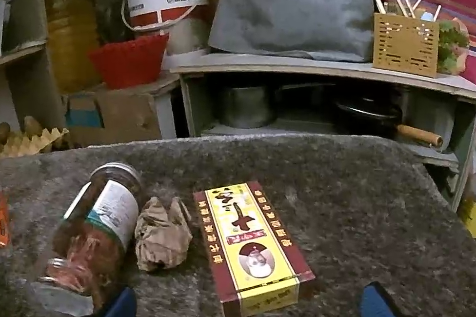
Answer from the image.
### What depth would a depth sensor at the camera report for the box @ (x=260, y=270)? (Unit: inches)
7.2

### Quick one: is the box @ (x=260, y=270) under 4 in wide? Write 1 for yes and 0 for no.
1

